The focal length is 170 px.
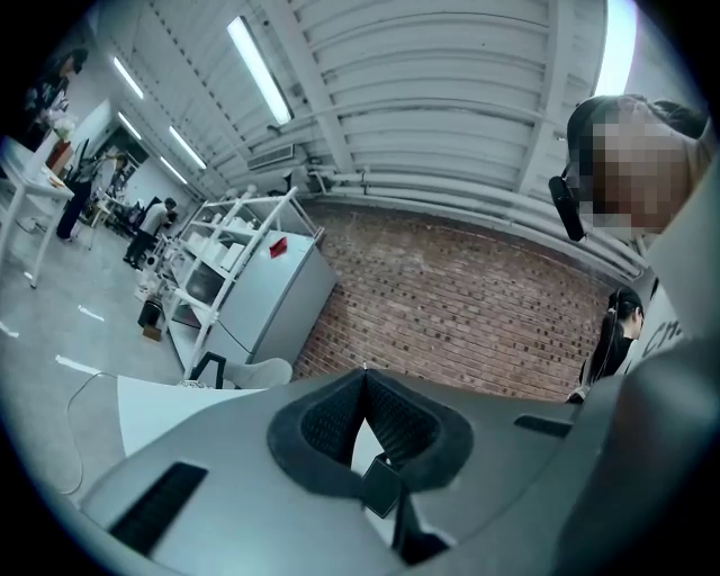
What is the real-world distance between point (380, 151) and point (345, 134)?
46.0 cm

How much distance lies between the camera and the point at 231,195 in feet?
7.320

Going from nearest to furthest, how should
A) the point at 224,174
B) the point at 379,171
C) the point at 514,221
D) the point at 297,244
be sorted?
the point at 297,244
the point at 514,221
the point at 379,171
the point at 224,174

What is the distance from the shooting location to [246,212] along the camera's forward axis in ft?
6.293

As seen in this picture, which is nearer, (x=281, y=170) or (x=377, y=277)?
(x=377, y=277)

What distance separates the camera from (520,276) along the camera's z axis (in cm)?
122.5

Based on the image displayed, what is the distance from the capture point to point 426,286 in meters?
1.425

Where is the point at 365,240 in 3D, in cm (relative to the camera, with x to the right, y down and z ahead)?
(3.1, -49.6, 180.7)

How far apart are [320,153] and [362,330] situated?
7.649 ft

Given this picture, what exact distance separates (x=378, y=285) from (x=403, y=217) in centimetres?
87.6

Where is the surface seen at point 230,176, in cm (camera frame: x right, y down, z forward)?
(-315.7, -263.2, 304.1)

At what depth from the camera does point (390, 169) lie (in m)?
1.818

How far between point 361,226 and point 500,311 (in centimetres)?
162.6

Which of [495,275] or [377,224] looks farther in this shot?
[377,224]

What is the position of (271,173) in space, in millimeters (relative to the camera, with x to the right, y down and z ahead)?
(-1396, -1733, 2170)

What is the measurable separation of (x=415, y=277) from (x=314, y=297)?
893 millimetres

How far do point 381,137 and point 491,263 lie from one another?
1.706 meters

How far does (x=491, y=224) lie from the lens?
4.805 ft

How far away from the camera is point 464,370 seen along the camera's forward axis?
107.5cm

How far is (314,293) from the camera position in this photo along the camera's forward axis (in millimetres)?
1326

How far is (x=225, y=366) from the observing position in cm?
72.1

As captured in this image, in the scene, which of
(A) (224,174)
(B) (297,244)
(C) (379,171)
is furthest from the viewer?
(A) (224,174)

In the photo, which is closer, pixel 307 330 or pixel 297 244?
pixel 297 244
